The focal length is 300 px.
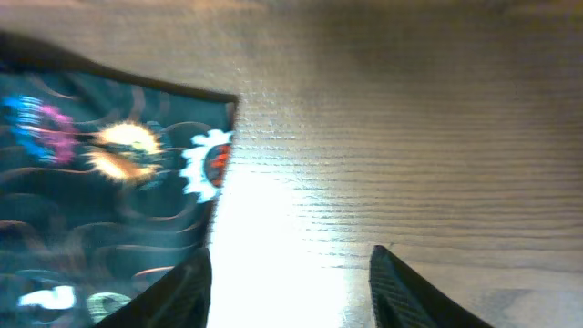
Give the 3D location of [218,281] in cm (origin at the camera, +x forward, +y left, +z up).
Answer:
(21.4, 5.1, -8.6)

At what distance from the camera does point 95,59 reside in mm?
183

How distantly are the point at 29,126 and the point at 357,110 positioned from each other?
212 millimetres

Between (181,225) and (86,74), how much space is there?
114mm

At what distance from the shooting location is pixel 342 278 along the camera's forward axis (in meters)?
0.211

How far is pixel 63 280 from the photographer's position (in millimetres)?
214

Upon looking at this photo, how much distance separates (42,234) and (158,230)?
3.22 inches

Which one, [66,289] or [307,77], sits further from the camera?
[66,289]

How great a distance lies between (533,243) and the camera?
20.3 cm

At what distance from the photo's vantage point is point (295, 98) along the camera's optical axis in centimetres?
18.6

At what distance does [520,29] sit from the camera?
17.5 centimetres

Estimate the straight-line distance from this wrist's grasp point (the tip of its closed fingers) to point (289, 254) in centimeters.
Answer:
11.7

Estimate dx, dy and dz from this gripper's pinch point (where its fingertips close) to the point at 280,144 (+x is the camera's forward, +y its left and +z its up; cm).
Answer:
(9.7, 0.5, 4.7)

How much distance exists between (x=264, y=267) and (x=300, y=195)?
6.0cm

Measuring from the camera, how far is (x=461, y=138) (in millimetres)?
189

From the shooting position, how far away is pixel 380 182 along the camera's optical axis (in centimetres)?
19.6

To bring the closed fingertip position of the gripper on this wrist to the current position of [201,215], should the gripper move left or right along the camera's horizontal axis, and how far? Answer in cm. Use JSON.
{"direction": "left", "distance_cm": 6.0}

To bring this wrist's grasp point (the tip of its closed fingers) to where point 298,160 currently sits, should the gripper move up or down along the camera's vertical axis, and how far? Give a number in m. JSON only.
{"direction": "up", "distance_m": 0.036}

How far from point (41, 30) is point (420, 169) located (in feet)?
0.830

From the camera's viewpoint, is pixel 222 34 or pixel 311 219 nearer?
pixel 222 34

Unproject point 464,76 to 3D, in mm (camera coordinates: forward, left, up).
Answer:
(181, -108, 53)

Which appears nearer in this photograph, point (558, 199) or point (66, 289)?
point (558, 199)

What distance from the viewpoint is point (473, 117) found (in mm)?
186

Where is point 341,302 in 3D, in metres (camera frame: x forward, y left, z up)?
(0.215, -0.038, -0.102)

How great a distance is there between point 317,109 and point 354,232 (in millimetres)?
88
